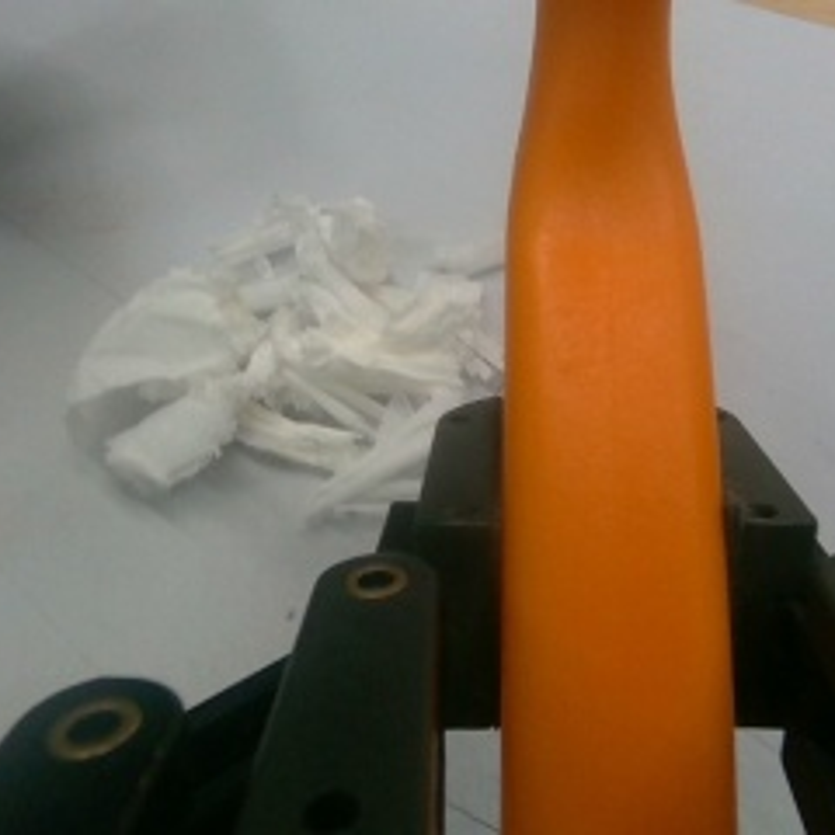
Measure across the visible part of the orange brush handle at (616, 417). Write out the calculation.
Physical size ~ 2.3 cm
Edge pixels: (506, 417), (714, 417)
Size in pixels = 714 - 506 = 208 px
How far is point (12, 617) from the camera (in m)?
0.221
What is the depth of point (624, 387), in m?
0.082
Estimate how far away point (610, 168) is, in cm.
9.2
